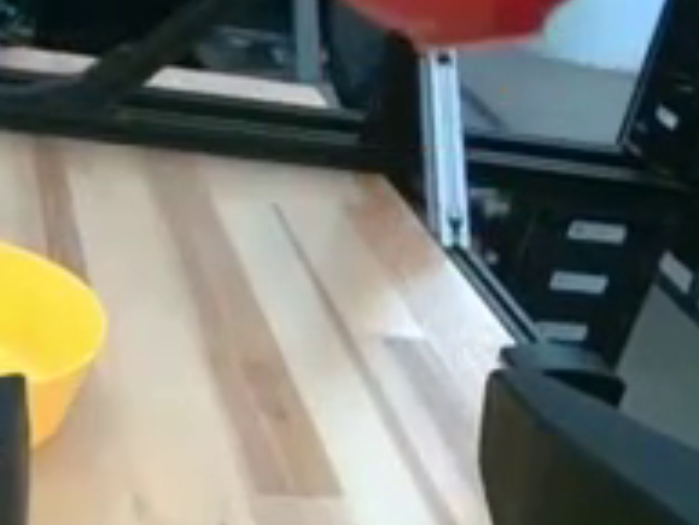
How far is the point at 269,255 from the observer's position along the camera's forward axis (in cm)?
68.3

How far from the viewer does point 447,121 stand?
0.81 metres

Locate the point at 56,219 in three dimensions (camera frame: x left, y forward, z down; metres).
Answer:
(0.169, 0.657, -0.025)

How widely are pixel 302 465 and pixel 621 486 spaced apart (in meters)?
0.42

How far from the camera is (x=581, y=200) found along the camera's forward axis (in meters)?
0.90

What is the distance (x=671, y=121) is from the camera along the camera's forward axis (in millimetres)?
936

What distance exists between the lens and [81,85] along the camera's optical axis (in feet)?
2.54

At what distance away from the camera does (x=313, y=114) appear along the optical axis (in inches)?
34.45

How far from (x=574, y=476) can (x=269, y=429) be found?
43.5 centimetres

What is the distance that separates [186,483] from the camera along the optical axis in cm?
46.8

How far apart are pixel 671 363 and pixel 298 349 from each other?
233.9 centimetres

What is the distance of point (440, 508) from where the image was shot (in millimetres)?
501

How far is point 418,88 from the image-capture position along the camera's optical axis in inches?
32.56

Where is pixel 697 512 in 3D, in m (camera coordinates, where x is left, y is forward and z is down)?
(-0.022, 0.081, 0.016)

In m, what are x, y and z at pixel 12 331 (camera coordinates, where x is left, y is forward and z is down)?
(0.149, 0.504, 0.031)

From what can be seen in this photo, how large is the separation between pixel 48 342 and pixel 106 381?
0.04 meters
